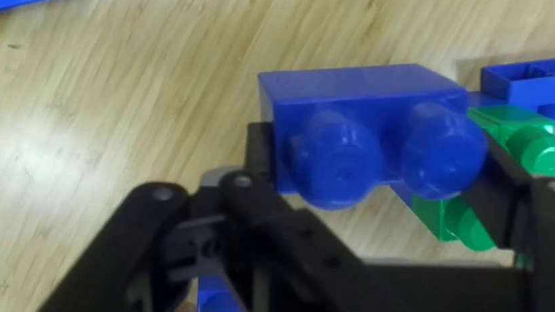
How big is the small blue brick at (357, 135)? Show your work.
Real size ~ 5.8 cm
Endpoints: (274, 142), (478, 127)
Size in the image = sqrt((478 - 274)**2 + (142 - 127)**2) = 205 px
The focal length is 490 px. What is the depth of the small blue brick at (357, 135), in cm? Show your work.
Distance = focal length * real size / size in the image = 490 * 5.8 / 205 = 13.9 cm
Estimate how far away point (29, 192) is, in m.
0.307
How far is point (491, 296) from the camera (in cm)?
8.8
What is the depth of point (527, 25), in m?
0.326
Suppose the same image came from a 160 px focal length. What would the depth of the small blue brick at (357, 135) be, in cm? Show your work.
Distance = focal length * real size / size in the image = 160 * 5.8 / 205 = 4.5 cm
